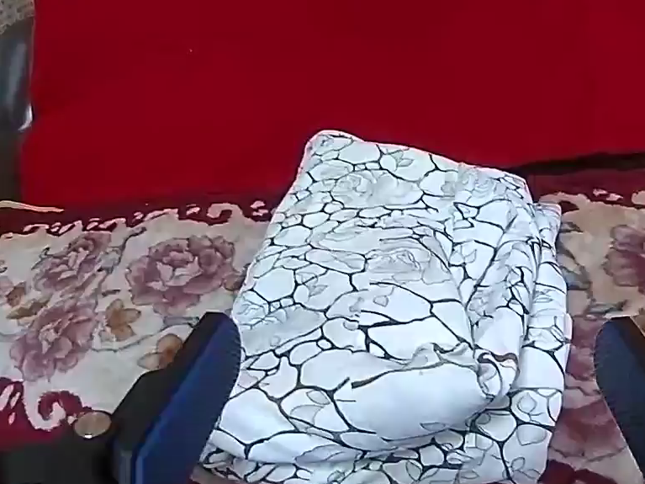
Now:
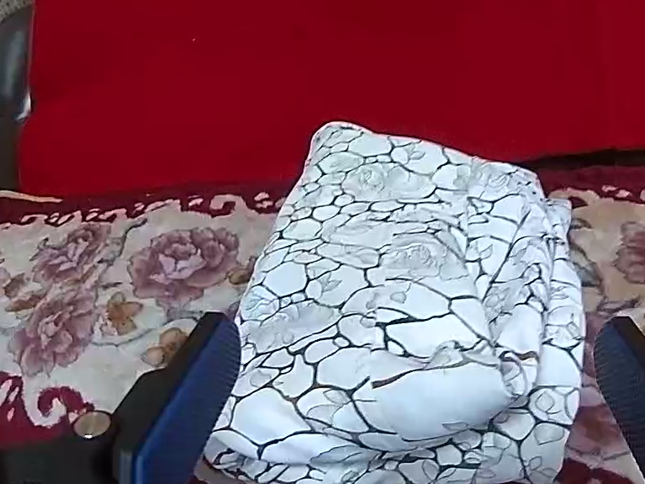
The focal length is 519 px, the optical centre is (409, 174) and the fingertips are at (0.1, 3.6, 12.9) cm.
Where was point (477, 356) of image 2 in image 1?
[455, 357]
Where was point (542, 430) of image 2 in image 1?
[524, 431]
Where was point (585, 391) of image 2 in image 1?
[569, 393]
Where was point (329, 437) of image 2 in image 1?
[312, 436]
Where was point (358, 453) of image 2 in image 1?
[340, 452]
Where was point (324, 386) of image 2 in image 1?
[306, 387]
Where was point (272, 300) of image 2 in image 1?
[262, 304]
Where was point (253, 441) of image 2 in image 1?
[240, 441]
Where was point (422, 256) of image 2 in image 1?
[406, 261]
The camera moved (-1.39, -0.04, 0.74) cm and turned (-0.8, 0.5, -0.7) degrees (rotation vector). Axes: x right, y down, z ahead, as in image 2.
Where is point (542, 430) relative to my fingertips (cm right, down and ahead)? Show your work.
In image 1: (524, 431)
Lens distortion: too large to triangulate
Depth by eye ≈ 27.3 cm
Right of the camera ≈ 7.9 cm
Down from the camera ≈ 15.2 cm
Offset = (right, down, depth) - fingertips = (7.9, 15.2, 27.3) - (0.1, 3.6, 12.9) = (7.8, 11.6, 14.4) cm
Between the fingers? no
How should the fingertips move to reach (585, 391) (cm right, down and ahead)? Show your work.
In image 1: (569, 393)
Lens distortion: too large to triangulate
Depth by eye ≈ 32.6 cm
Right of the camera ≈ 12.3 cm
Down from the camera ≈ 15.3 cm
Offset = (right, down, depth) - fingertips = (12.3, 15.3, 32.6) - (0.1, 3.6, 12.9) = (12.2, 11.7, 19.7) cm
Between the fingers? no
